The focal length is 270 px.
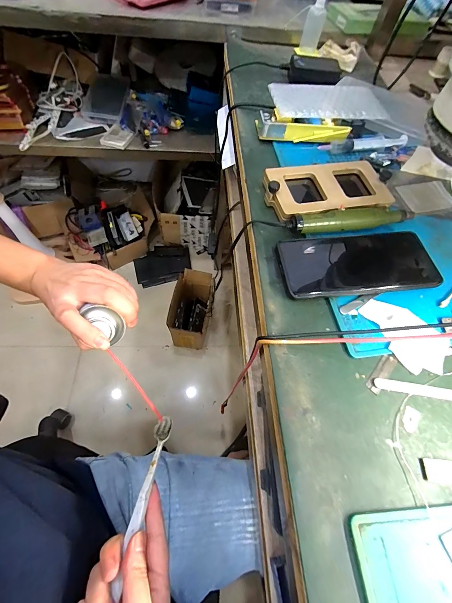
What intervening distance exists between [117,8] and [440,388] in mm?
829

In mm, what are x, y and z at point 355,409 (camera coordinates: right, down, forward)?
(114, 95, 243)

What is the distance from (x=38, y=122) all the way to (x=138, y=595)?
3.221 ft

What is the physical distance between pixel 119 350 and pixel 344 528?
0.933 metres

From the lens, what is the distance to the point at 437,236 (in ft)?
1.128

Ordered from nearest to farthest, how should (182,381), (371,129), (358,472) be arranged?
1. (358,472)
2. (371,129)
3. (182,381)

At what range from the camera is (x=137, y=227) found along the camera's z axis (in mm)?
1167

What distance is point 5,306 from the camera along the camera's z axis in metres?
1.040

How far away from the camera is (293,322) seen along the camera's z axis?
0.910 feet

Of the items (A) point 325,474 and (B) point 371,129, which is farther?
(B) point 371,129

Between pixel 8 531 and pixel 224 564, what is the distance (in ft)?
0.948

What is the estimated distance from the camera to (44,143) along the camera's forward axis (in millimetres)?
707

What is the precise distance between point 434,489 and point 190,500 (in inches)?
12.16

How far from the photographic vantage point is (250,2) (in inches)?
21.71

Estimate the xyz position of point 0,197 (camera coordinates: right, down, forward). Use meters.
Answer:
(-0.666, -0.307, 0.794)

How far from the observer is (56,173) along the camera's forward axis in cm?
110.7

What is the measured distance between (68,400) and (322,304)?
91.5 cm

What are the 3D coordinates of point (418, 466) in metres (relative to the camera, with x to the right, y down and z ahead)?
(0.157, 0.135, 0.227)

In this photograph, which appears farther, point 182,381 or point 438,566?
point 182,381

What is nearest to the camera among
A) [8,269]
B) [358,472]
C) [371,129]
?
[358,472]

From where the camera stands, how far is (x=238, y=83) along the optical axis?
489 millimetres

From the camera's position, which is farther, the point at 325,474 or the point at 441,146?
the point at 441,146

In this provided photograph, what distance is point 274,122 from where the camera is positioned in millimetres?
392
